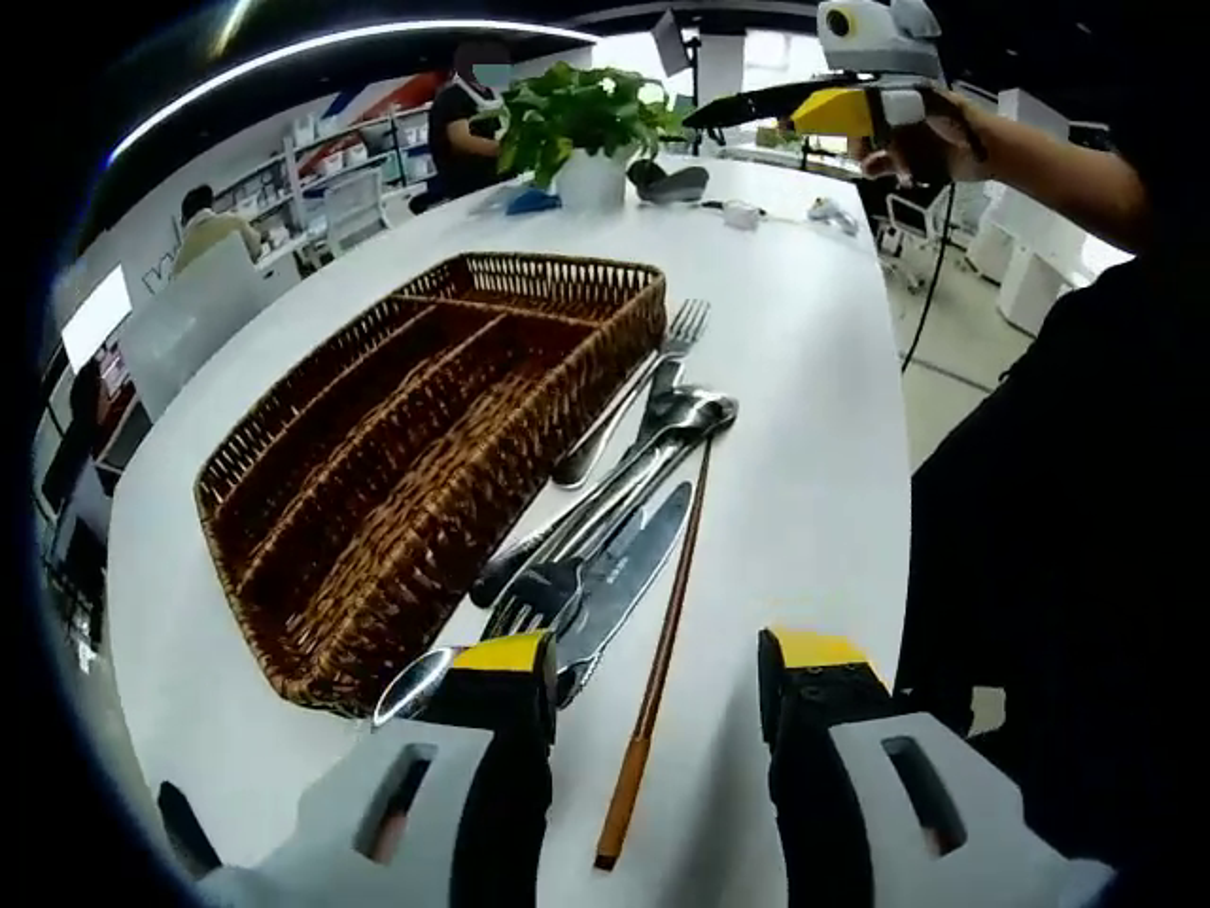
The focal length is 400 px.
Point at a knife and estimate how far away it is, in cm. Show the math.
Pixel: (628, 566)
Edges: (589, 572), (636, 603)
Size in pixels = √((636 − 589)² + (603 − 572)²) = 56 px
Actual size ≈ 2.6 cm
Depth = focal length × actual size / size in pixels = 400 × 2.6 / 56 = 18.6 cm
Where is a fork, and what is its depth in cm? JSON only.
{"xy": [570, 473], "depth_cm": 21.8}
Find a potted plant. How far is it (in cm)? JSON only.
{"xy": [581, 127], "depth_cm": 48.1}
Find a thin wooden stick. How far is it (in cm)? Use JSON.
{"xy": [624, 799], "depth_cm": 11.3}
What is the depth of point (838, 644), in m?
0.091
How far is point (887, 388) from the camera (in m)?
0.269
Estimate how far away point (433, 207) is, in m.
1.272
